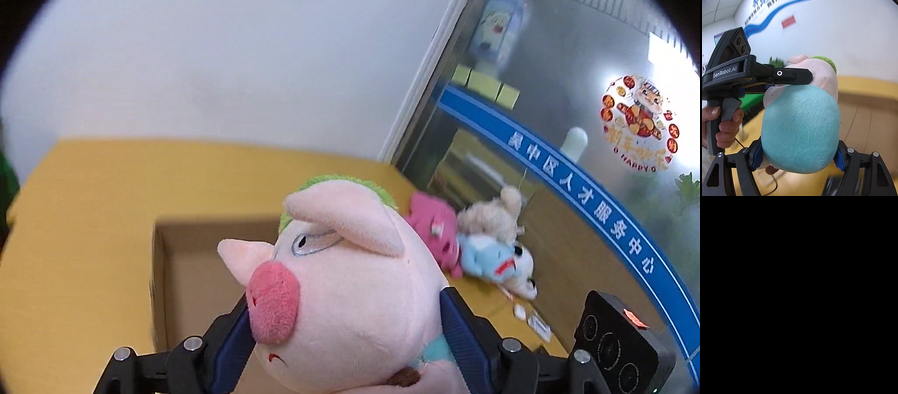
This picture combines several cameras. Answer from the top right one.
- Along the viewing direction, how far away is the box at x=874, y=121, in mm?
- about 308 millimeters
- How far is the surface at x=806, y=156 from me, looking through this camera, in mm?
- about 67 millimeters
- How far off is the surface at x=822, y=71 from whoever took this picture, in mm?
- about 93 millimeters
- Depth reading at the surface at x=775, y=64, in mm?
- about 1244 millimeters
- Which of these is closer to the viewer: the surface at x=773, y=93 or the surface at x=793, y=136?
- the surface at x=793, y=136
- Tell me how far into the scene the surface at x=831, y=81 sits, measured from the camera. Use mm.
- about 90 millimeters
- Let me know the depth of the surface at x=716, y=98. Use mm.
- about 91 millimeters
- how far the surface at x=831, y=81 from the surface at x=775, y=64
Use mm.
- about 1297 millimeters
